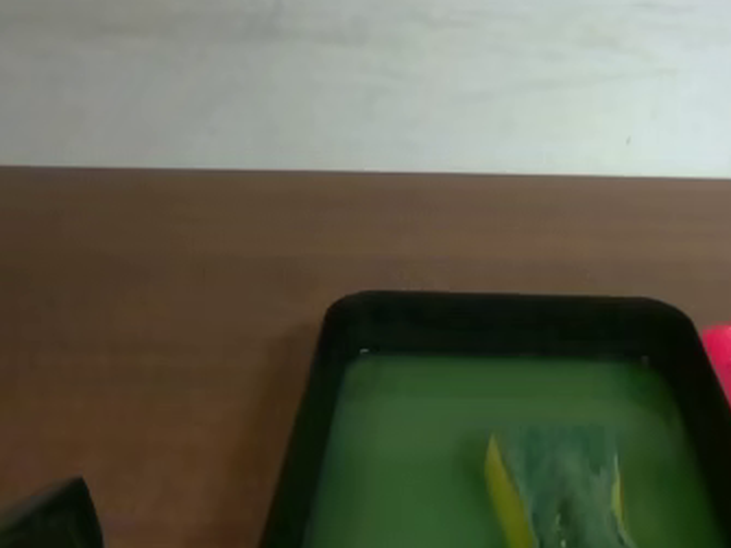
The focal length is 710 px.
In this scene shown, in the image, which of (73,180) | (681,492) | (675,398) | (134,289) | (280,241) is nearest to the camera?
(681,492)

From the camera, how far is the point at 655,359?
0.365m

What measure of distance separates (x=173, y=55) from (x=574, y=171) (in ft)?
1.162

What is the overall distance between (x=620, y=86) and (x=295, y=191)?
284mm

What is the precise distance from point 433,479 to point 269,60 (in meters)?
0.403

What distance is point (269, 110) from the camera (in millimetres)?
619

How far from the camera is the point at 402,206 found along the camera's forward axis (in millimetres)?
565

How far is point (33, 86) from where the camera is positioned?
2.088 ft

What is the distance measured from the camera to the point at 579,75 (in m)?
0.565

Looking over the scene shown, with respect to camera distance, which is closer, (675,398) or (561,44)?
(675,398)

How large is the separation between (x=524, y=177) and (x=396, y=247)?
0.545 feet

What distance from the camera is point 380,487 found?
1.027 ft

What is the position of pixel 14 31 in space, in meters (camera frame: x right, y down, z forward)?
(-0.285, -0.199, 0.613)

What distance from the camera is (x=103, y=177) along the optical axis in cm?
64.4

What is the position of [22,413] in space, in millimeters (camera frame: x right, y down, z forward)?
(-168, 69, 375)

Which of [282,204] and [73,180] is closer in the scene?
[282,204]

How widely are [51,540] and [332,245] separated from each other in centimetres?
42.6

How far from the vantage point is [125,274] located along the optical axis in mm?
488

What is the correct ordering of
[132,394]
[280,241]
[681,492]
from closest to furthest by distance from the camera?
[681,492], [132,394], [280,241]

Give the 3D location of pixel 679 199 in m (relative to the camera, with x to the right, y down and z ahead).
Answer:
(0.259, -0.061, 0.557)

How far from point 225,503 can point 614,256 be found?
306mm

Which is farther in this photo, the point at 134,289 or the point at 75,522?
the point at 134,289

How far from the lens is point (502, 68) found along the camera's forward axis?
22.48 inches
